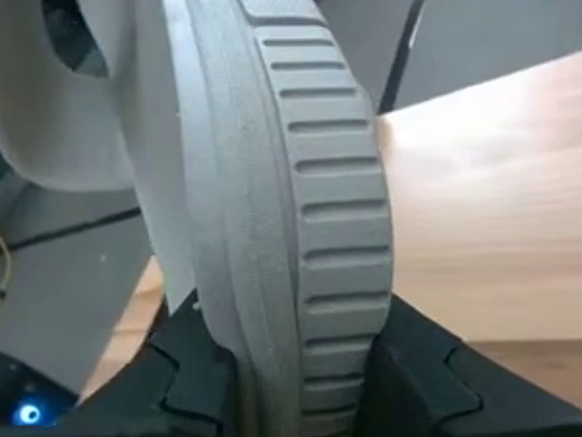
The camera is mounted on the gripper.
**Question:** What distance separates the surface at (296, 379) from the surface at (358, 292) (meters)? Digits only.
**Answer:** 0.013

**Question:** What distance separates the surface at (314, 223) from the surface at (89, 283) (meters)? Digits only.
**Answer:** 3.270

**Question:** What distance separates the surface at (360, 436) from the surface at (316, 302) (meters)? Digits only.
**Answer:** 0.021

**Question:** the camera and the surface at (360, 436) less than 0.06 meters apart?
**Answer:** no

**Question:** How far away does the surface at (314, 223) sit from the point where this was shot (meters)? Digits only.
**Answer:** 0.078

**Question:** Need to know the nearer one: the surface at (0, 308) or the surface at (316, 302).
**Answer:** surface at (316, 302)

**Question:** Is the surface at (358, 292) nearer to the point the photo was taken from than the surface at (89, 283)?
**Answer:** yes

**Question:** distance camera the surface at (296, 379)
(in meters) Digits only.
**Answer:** 0.080

